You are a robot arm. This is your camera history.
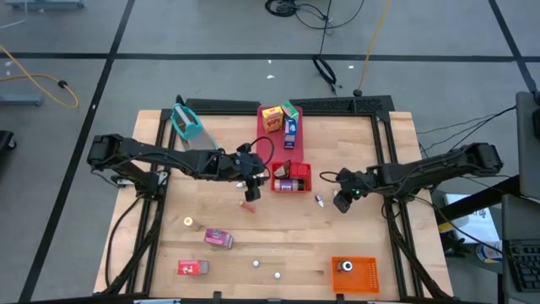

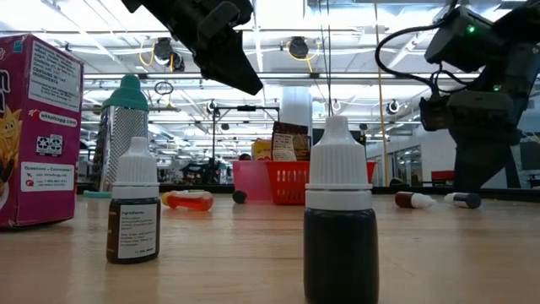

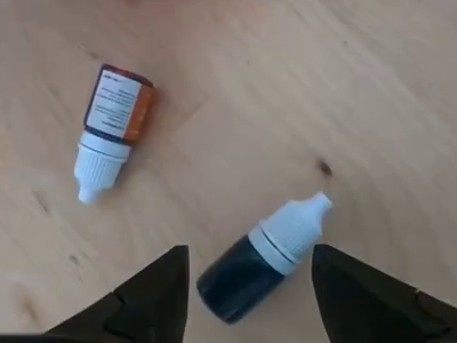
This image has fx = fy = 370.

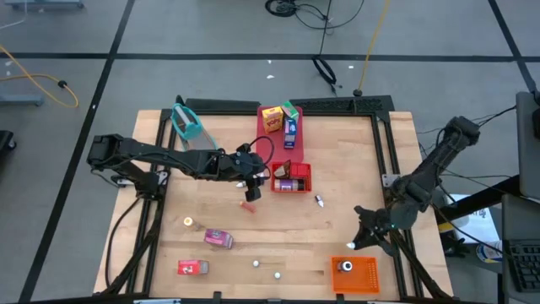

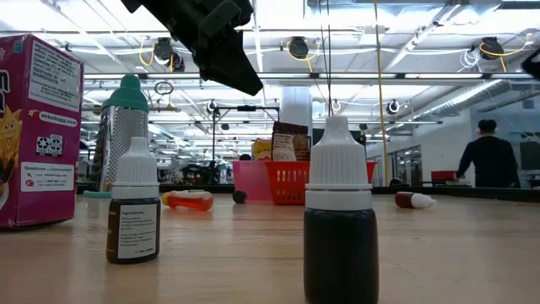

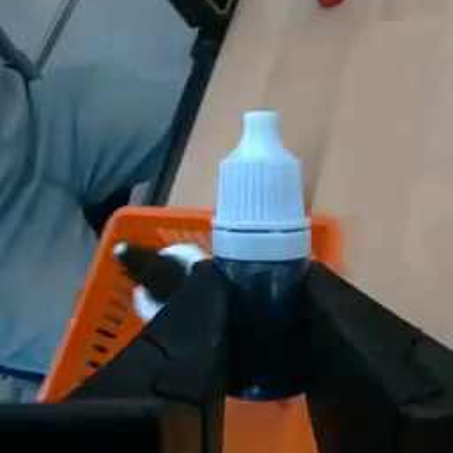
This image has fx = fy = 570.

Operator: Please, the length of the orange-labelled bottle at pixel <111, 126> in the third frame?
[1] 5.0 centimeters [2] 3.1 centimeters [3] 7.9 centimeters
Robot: 1
